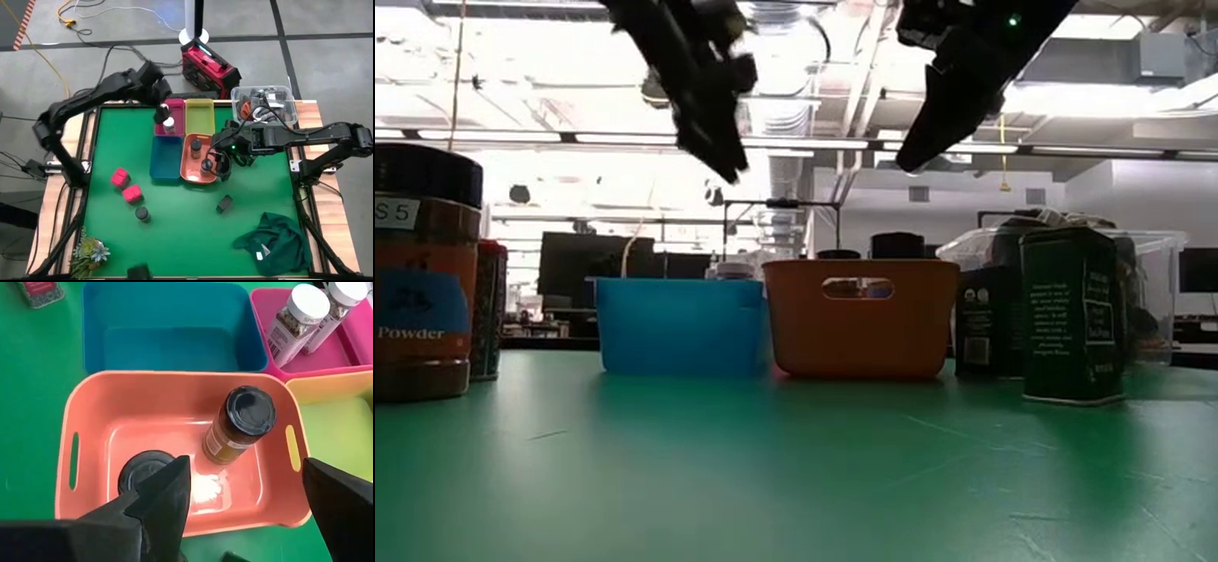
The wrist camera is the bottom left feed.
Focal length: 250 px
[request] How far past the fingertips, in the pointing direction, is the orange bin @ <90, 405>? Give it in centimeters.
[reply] 12.1 centimeters
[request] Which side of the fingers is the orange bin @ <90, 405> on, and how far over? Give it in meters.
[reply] Left: 0.131 meters
